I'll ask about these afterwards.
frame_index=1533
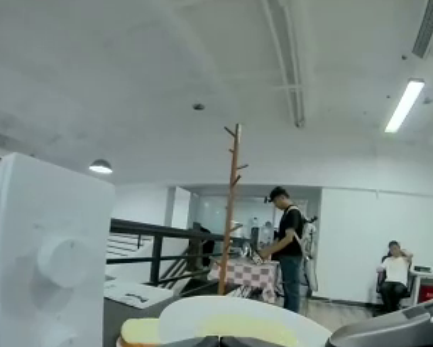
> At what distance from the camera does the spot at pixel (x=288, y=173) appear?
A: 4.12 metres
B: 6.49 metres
A
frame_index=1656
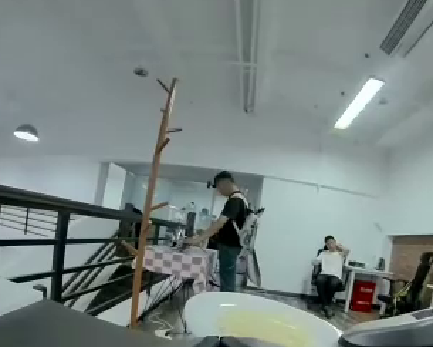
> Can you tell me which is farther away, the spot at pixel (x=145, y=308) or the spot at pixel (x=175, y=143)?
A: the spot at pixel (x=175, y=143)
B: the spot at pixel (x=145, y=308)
A
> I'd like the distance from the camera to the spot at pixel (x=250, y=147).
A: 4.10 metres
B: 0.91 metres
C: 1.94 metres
A
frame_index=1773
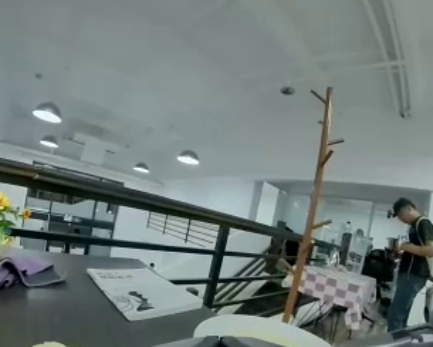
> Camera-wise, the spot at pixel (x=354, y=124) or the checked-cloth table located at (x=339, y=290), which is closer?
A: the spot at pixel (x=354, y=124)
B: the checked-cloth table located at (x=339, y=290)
B
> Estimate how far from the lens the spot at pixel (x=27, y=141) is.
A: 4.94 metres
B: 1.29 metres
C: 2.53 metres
A
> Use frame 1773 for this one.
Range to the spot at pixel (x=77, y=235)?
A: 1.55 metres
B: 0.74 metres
B
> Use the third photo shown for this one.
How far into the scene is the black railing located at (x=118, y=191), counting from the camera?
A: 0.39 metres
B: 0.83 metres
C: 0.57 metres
B
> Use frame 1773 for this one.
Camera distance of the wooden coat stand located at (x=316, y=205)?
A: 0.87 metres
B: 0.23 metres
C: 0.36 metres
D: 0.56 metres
A
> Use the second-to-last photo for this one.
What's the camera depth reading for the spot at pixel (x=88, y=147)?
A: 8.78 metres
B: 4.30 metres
B
